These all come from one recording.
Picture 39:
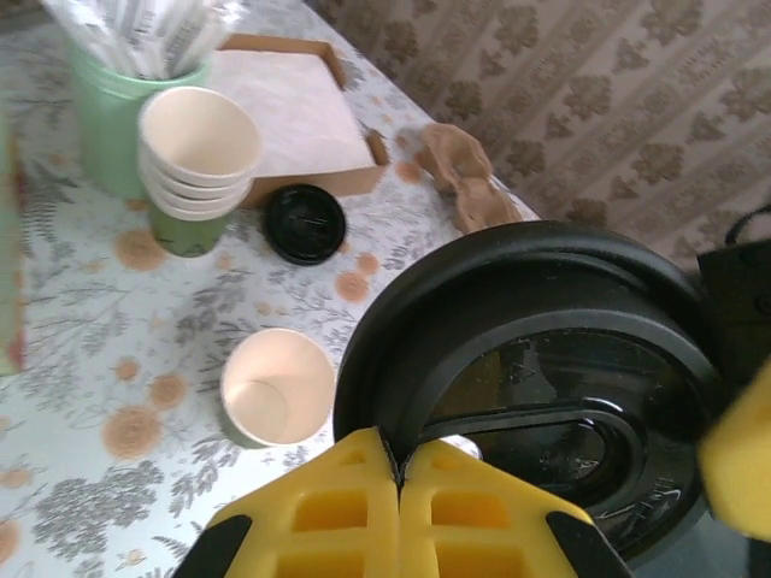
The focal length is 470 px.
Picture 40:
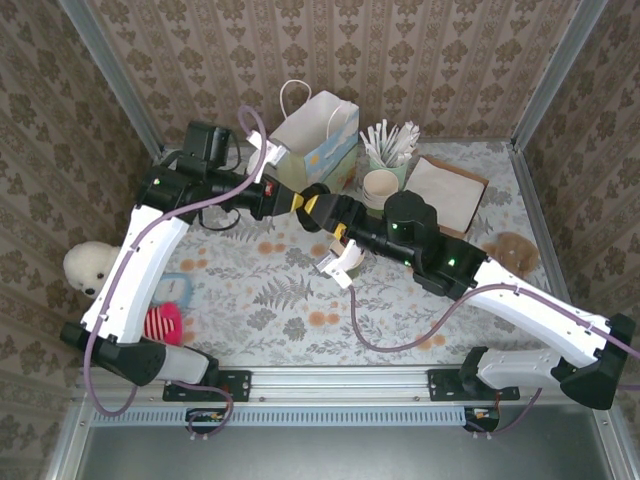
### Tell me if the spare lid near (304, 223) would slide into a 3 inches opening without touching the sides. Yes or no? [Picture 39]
No.

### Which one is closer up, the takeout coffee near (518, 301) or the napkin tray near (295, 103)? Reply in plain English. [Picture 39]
The takeout coffee is closest.

